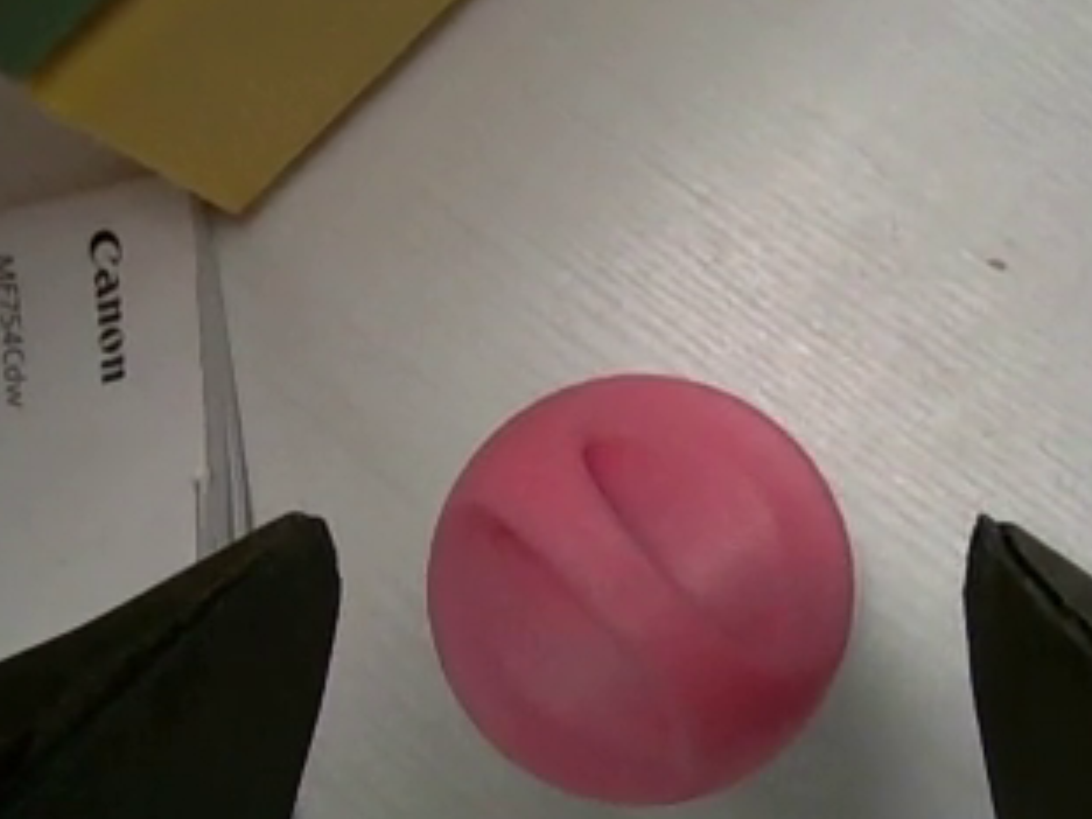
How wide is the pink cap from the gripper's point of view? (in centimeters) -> ~4.0 centimeters
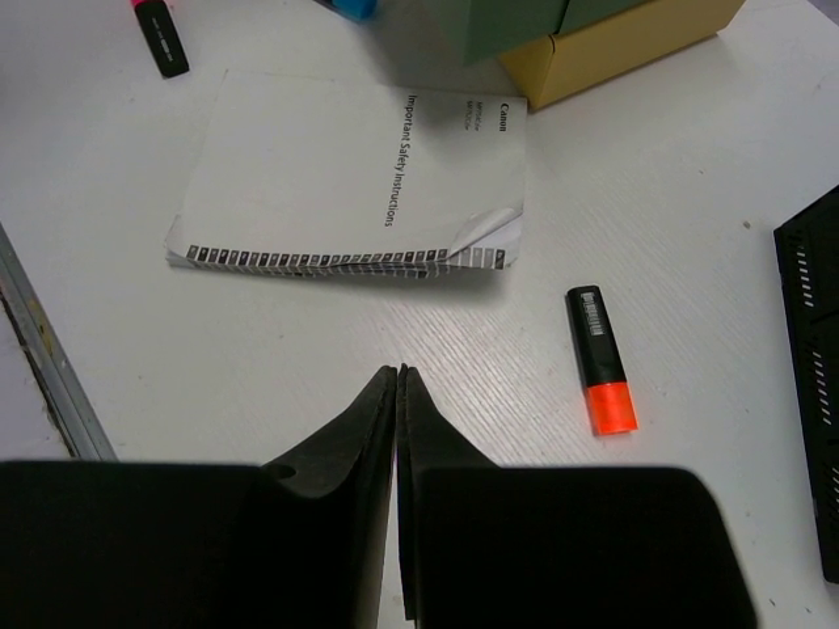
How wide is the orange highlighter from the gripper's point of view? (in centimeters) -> ~2.6 centimeters
